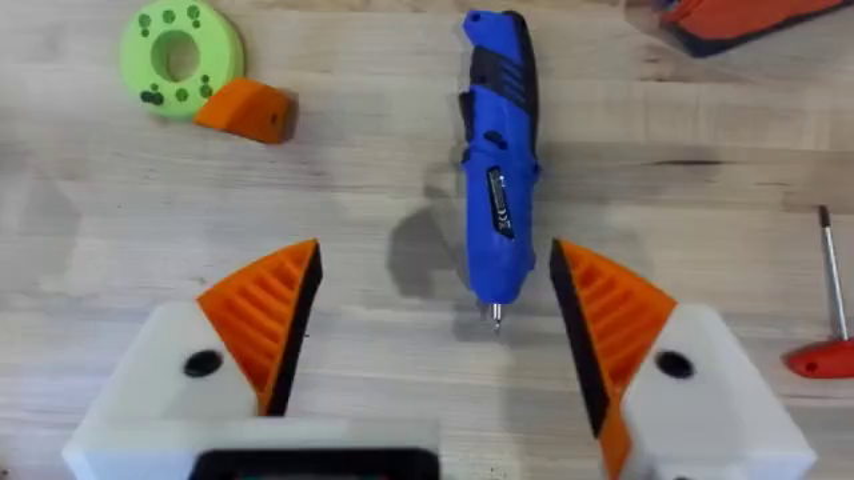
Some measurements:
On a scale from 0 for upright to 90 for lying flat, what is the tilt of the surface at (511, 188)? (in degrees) 72
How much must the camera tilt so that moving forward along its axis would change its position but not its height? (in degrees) 83
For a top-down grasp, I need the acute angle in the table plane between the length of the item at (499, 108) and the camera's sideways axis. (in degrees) 89
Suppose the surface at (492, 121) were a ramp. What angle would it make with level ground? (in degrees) 13
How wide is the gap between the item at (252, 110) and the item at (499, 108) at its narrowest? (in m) 0.126
